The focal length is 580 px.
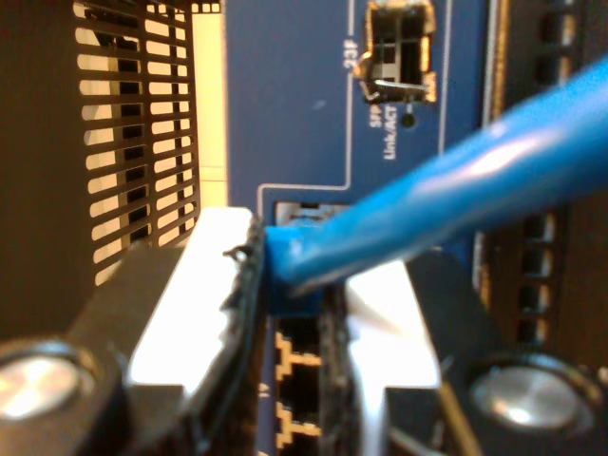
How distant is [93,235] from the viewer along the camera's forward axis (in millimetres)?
341

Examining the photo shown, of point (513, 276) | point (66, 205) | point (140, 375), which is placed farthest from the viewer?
point (66, 205)

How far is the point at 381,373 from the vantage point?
0.216 feet

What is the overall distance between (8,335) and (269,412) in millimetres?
209

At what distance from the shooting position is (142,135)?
395 mm

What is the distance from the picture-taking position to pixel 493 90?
8.5cm

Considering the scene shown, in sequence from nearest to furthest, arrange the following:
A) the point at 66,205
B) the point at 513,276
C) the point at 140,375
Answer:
the point at 140,375, the point at 513,276, the point at 66,205

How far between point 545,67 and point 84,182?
0.296 m

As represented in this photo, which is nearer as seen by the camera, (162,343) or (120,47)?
(162,343)

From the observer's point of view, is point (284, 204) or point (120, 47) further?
point (120, 47)

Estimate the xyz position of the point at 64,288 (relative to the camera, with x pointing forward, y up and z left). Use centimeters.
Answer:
(31.5, -3.4, 13.3)

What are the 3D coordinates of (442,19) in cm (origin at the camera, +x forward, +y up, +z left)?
(9.0, 3.2, -2.0)

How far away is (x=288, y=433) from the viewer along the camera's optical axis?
11.2 cm

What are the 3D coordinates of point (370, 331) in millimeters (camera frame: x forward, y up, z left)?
(74, -13, -8)

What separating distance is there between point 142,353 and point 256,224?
37 millimetres

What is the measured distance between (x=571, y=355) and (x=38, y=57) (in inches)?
10.96

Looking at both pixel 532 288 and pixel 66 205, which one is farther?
pixel 66 205

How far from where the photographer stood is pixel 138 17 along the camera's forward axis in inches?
15.32

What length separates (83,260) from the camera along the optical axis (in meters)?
0.332

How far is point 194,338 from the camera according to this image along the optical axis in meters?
0.071

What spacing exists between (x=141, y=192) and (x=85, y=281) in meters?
0.085

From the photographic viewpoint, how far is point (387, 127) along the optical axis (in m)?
0.096
